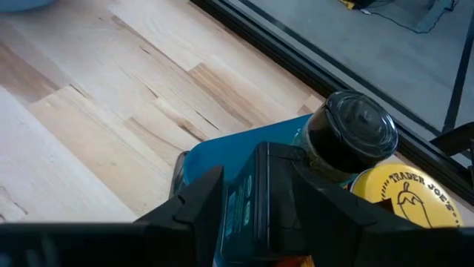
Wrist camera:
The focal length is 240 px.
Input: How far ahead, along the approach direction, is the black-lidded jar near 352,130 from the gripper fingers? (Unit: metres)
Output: 0.02 metres
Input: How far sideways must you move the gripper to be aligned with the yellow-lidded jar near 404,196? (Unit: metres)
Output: Right: 0.06 metres
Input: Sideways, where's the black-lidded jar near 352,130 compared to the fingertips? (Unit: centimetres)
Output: Right: 5 centimetres
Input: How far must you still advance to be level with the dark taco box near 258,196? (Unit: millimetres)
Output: 7 millimetres
